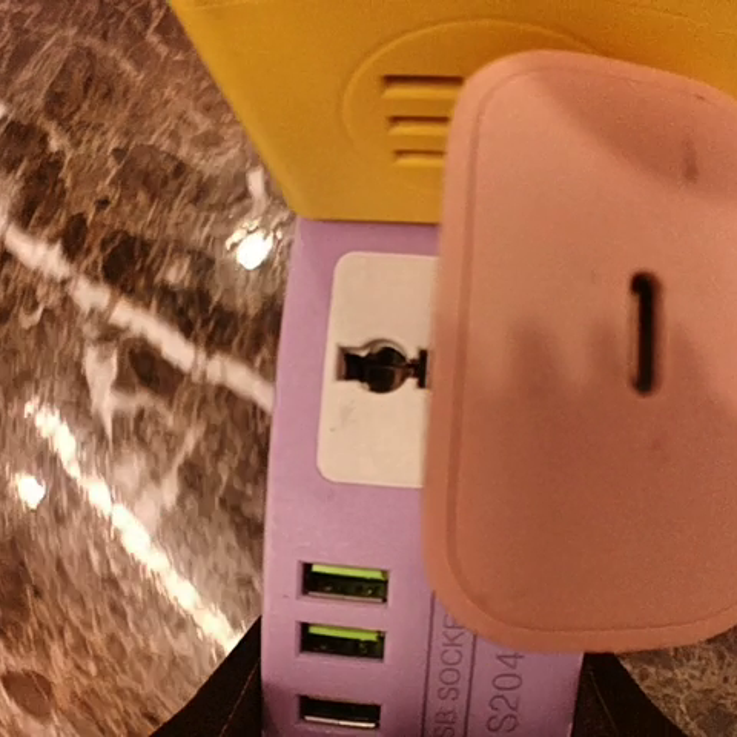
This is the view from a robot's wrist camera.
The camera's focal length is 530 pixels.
Q1. In the camera view, which way is the purple strip at (363, 530) from the pink plug at (614, 353): left or right?
A1. left

Q2. Quick one: down or up in the image to get the gripper clear of the purple strip at (363, 530)?
A2. down

Q3. To get the purple strip at (363, 530) to the pink plug at (614, 353), which way does it have to go in the frame: down or up?
A3. up

Q4. To reach where the purple strip at (363, 530) sits, must the pink plug at (614, 353) move closer to the camera or farther from the camera?
A4. farther

